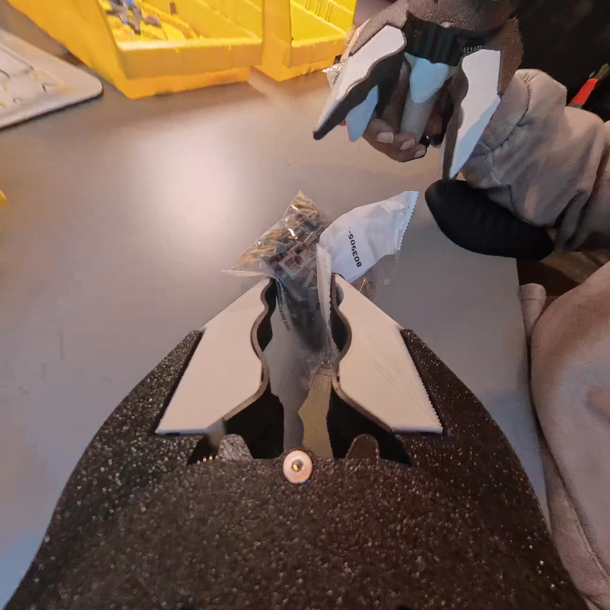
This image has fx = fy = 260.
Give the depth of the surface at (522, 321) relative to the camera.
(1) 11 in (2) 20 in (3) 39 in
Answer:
(1)
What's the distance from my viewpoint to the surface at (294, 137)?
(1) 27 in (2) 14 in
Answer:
(2)
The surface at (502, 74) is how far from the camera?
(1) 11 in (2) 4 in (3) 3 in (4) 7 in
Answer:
(4)
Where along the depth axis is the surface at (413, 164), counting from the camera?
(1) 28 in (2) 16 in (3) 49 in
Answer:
(2)
